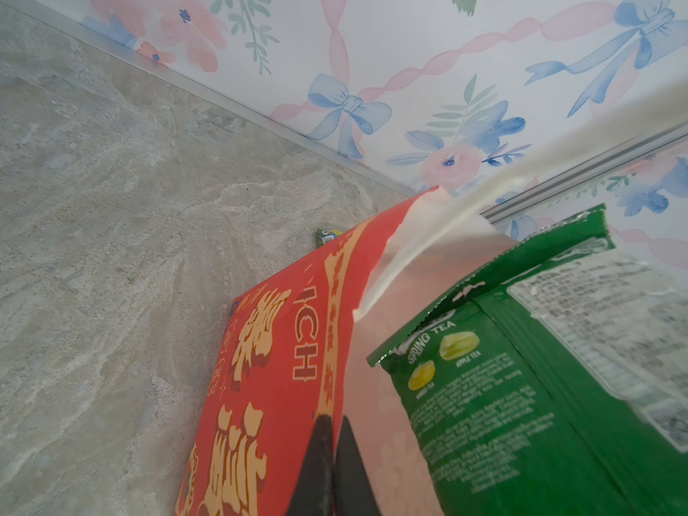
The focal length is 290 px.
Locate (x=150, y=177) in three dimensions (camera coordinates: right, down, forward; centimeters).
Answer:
(-21.4, -8.3, 31.6)

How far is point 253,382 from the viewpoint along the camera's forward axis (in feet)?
0.517

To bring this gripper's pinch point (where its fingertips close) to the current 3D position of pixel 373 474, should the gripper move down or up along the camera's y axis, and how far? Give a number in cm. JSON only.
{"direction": "down", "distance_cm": 8.1}

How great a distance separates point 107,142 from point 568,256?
0.404 m

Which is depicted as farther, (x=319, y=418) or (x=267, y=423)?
(x=267, y=423)

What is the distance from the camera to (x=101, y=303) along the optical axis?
25.4 centimetres

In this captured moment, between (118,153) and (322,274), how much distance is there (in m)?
0.304

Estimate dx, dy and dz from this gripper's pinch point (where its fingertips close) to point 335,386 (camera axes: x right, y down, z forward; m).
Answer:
(0.001, -0.014, 0.001)

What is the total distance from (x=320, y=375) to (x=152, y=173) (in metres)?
0.321

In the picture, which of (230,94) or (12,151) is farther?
(230,94)

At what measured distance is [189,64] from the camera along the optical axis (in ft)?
1.275

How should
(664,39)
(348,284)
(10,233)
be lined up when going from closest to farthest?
(348,284), (10,233), (664,39)

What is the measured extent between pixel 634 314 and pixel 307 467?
115mm

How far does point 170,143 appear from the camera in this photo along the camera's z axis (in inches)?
13.45

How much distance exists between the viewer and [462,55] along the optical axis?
0.417 metres

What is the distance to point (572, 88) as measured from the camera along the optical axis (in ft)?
1.572

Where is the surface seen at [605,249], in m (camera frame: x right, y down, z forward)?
(0.111, -0.003, 0.125)

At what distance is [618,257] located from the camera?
0.389 ft

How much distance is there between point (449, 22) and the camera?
1.242ft

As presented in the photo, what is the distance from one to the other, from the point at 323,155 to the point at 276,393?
0.456 metres

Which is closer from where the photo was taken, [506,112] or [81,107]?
[81,107]

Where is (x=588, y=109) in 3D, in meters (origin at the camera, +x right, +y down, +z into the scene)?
(0.424, -0.240, 0.519)

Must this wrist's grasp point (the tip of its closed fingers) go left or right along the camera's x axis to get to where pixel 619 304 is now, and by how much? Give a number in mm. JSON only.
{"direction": "right", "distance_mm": 101}

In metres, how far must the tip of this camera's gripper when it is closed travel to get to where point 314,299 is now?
0.054

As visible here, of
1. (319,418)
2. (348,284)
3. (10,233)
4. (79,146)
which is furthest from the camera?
(79,146)

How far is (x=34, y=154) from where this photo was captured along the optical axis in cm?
25.9

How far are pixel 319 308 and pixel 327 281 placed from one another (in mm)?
12
